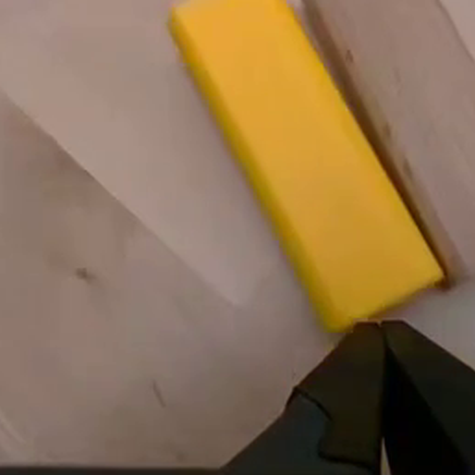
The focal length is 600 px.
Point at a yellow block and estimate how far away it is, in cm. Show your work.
Position in the image: (346, 228)
Endpoints: (249, 174), (354, 119)
Size in pixels = √((354 - 249)² + (174 - 119)²) = 119 px
Real size ≈ 2.4 cm
Distance = focal length · real size / size in pixels = 600 · 2.4 / 119 = 12.1 cm
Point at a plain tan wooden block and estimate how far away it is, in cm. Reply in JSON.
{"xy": [431, 117], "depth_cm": 12.0}
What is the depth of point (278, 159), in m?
0.118
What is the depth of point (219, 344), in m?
0.125
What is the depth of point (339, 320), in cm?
11.4
